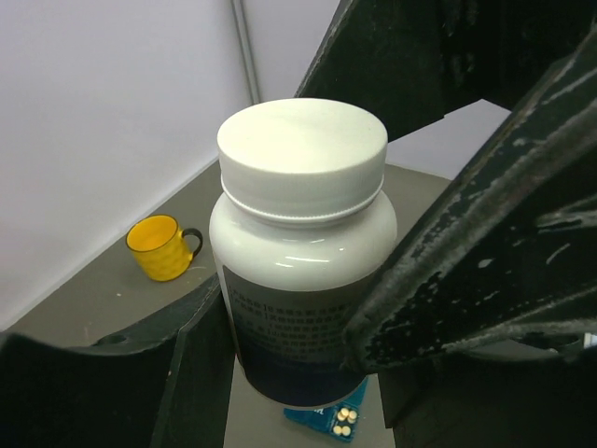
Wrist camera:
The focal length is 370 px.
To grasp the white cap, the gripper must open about 35 millimeters.
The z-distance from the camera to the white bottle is 75 millimeters.
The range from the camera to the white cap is 72 millimeters.
